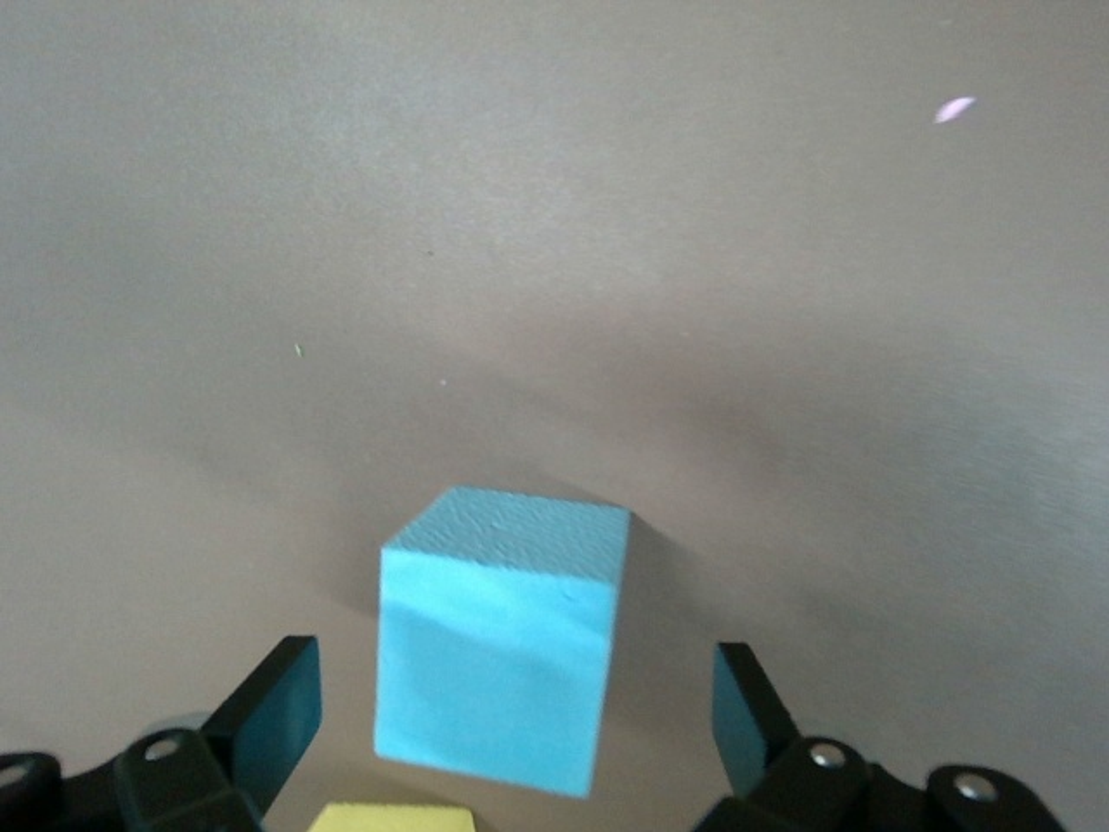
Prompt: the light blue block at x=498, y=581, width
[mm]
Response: Approximately 57 mm

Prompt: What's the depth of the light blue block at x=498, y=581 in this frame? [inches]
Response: Approximately 6.4 in

